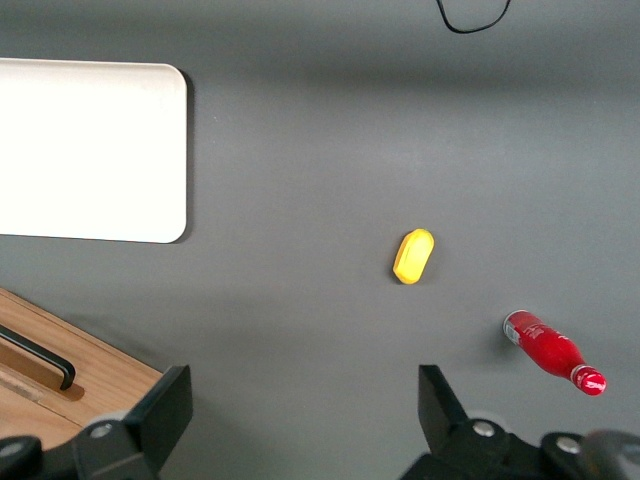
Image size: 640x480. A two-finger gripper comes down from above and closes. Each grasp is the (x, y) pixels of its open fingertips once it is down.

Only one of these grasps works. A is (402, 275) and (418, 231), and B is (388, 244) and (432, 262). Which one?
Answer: B

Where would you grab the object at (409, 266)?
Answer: [[392, 245], [428, 262]]

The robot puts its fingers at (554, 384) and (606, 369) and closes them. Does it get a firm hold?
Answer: Yes

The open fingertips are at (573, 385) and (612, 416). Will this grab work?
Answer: No

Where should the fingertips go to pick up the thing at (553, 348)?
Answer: [[561, 381], [598, 367]]

